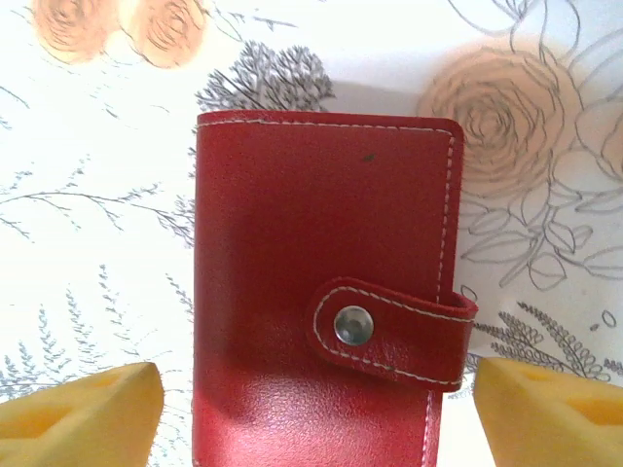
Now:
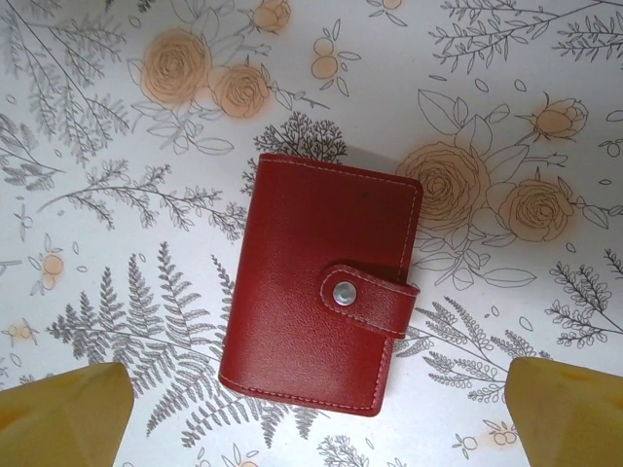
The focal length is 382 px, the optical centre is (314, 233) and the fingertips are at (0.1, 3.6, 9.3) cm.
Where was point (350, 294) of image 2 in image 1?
[363, 327]
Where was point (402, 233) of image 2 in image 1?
[437, 211]
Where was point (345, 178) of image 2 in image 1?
[332, 134]
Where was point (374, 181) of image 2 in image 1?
[380, 132]
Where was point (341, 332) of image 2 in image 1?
[355, 388]
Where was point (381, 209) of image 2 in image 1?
[397, 176]
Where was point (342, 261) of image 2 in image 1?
[343, 272]
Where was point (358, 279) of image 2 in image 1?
[373, 300]
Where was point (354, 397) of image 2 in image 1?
out of view
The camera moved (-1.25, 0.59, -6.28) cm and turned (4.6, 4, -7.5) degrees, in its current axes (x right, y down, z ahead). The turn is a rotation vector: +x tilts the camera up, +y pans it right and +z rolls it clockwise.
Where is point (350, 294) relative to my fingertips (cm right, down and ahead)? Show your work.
Match in image 1: (363, 327)
Lens distortion: small
Corrected for the turn = (363, 327) rotated by (-4.6, -4, 7.5) degrees = (322, 364)
Parallax in y = 364 - 294 = 70 px
Pixels from centre = 364 - 233 = 131 px
Depth = (focal length * move down - pixels from centre * move ahead) / parallax = (382 * 0.59 - 131 * (-6.28)) / 70 = (225.38 - (-822.68)) / 70 = 1048.06 / 70 = 15.0 cm
Right of the camera = (x - centre x) * depth / focal length = (350 - 314) * 15.0 / 382 = 1.4 cm
Down from the camera = (y - centre y) * depth / focal length = (294 - 233) * 15.0 / 382 = 2.4 cm
Offset = (right, down, depth) - fingertips = (1.4, 2.4, 15.0) - (0.1, 3.6, 9.3) = (1.3, -1.2, 5.7) cm
Between the fingers? no
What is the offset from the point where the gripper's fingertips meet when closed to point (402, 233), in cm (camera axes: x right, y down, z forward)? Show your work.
Match in image 1: (437, 211)
Lens distortion: small
Corrected for the turn = (437, 211) rotated by (-4.6, -4, 7.5) degrees = (408, 256)
Parallax in y = 256 - 233 = 23 px
Pixels from centre = 256 - 233 = 23 px
Depth = (focal length * move down - pixels from centre * move ahead) / parallax = (382 * 0.59 - 23 * (-6.28)) / 23 = (225.38 - (-144.44)) / 23 = 369.82 / 23 = 16.1 cm
Right of the camera = (x - centre x) * depth / focal length = (402 - 314) * 16.1 / 382 = 3.7 cm
Down from the camera = (y - centre y) * depth / focal length = (233 - 233) * 16.1 / 382 = 0.0 cm
Offset = (right, down, depth) - fingertips = (3.7, 0.0, 16.1) - (0.1, 3.6, 9.3) = (3.6, -3.6, 6.8) cm
Between the fingers? no
